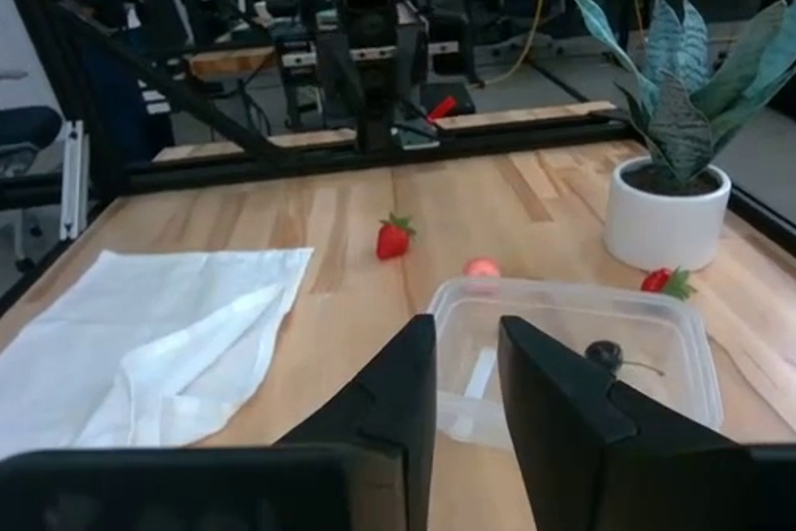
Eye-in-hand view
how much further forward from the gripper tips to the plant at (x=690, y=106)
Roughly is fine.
30 centimetres
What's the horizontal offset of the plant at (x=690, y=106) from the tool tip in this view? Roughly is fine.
right 18 centimetres
